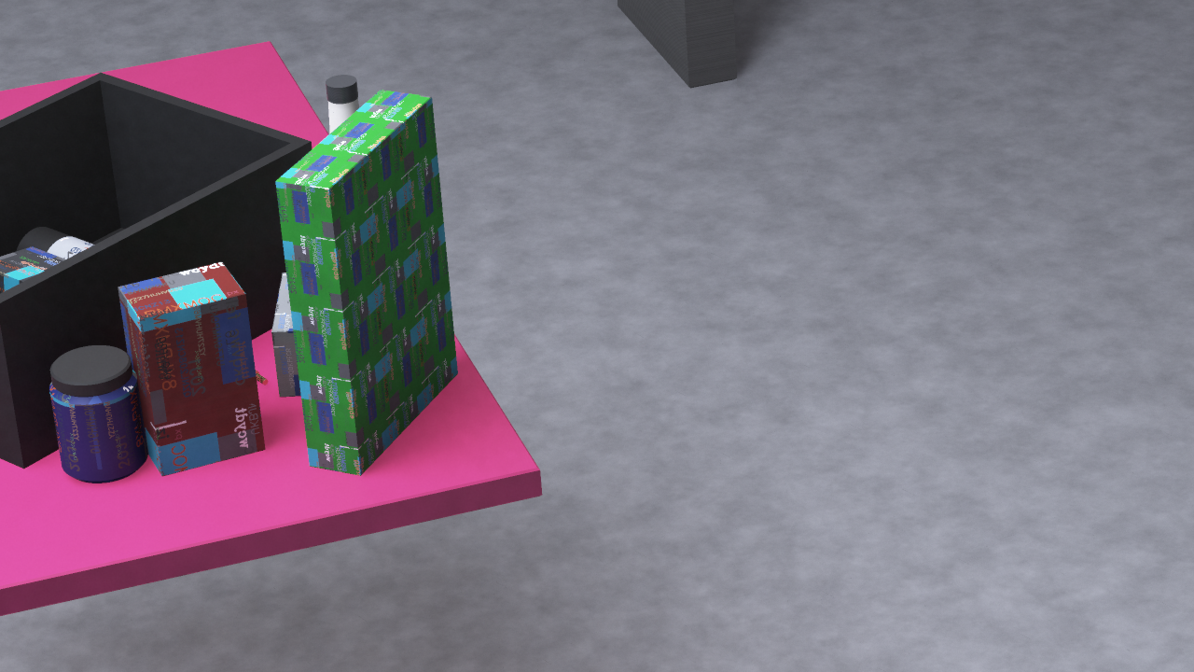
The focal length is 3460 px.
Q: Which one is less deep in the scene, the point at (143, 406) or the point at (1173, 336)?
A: the point at (143, 406)
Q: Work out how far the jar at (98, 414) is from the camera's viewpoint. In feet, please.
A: 10.1 feet
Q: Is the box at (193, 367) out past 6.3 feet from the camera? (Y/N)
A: Y
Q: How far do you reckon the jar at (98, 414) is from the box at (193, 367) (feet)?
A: 0.3 feet
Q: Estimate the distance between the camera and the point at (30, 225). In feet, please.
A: 11.4 feet
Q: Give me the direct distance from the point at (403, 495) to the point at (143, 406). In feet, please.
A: 0.8 feet
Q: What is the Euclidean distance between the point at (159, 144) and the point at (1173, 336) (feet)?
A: 6.8 feet
